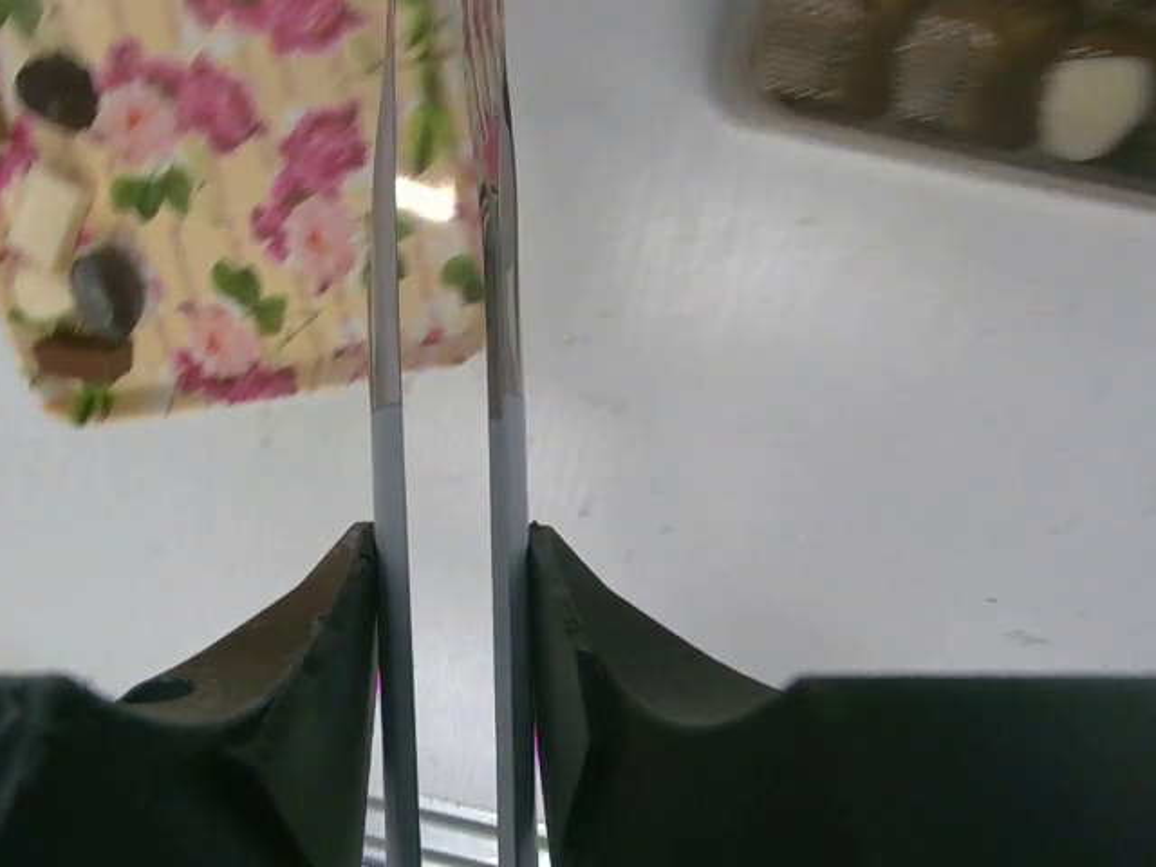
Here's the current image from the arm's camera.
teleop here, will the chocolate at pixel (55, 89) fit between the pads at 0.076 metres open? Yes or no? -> yes
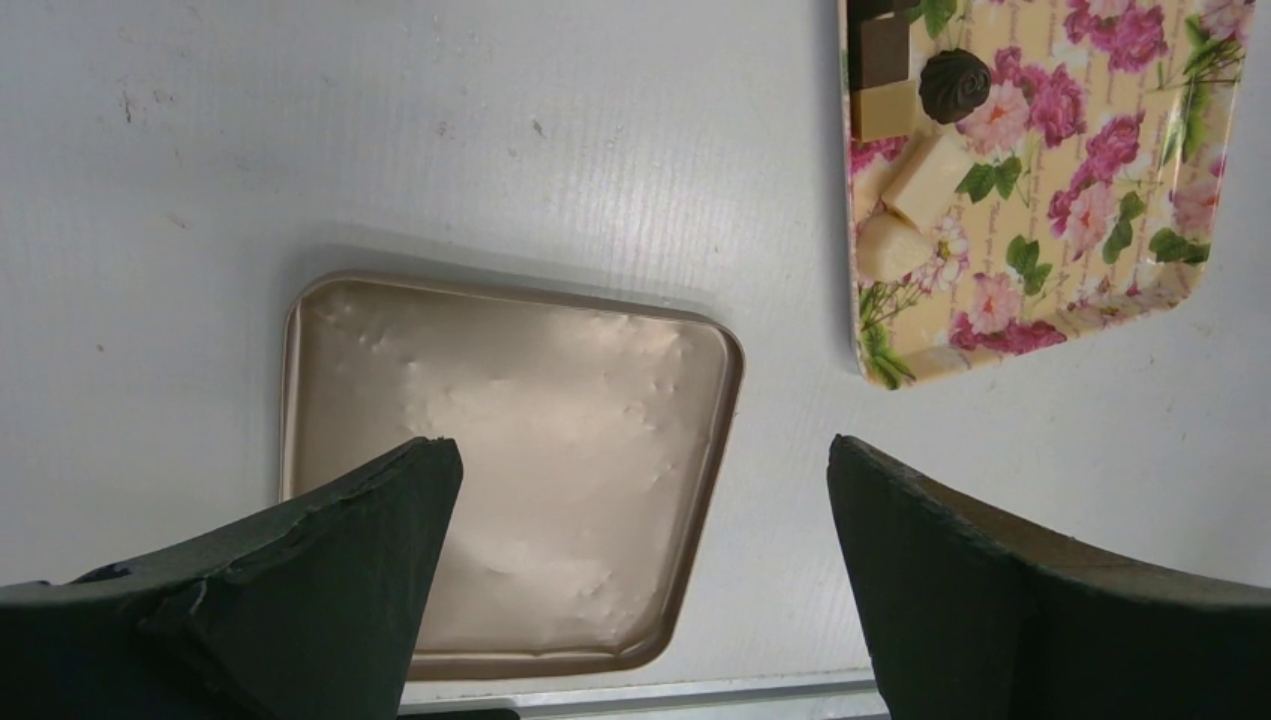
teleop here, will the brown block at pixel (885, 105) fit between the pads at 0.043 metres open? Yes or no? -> yes
